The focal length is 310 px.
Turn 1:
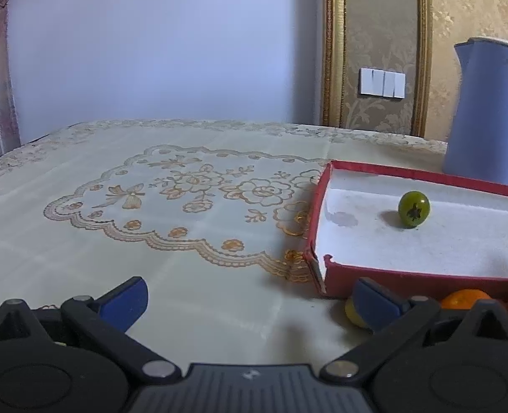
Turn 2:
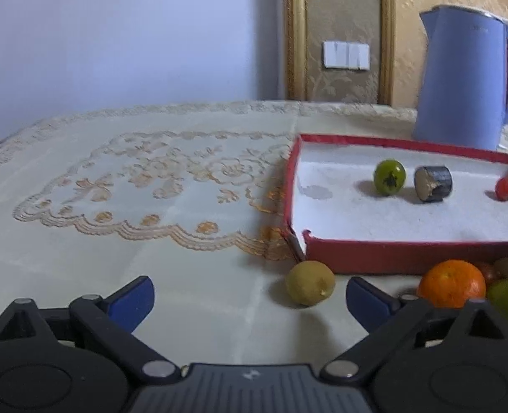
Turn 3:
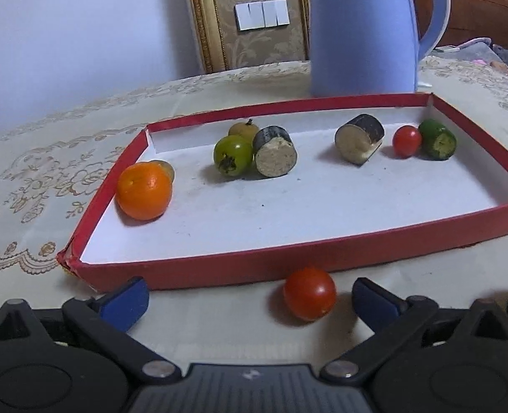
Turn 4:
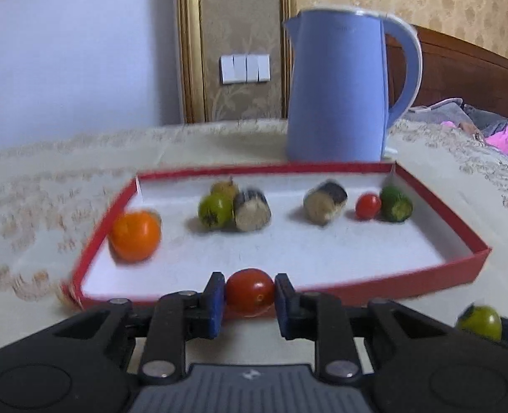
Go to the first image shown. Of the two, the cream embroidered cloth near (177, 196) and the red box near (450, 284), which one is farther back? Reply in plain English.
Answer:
The cream embroidered cloth is the farther one.
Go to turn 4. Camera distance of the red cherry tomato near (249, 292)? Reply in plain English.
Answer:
Approximately 0.135 metres.
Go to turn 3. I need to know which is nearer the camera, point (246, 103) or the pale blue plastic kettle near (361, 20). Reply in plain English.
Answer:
The pale blue plastic kettle near (361, 20) is in front.
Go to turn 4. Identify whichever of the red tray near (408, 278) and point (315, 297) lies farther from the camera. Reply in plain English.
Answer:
The red tray near (408, 278) is farther.
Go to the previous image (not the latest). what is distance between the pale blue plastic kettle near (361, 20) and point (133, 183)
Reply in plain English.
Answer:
Best guess: 0.305 metres.
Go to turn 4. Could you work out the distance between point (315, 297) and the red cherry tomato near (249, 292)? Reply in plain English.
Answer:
Just about 0.041 metres.
